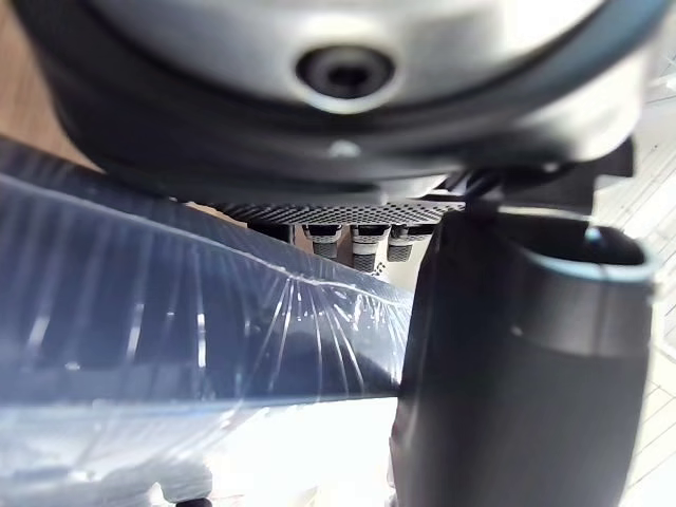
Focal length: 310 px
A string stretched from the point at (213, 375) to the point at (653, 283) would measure 7.6 cm.
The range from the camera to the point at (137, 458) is 6.3 cm.
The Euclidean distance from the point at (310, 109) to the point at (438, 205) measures 4.8 cm.
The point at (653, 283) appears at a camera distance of 4.5 cm.
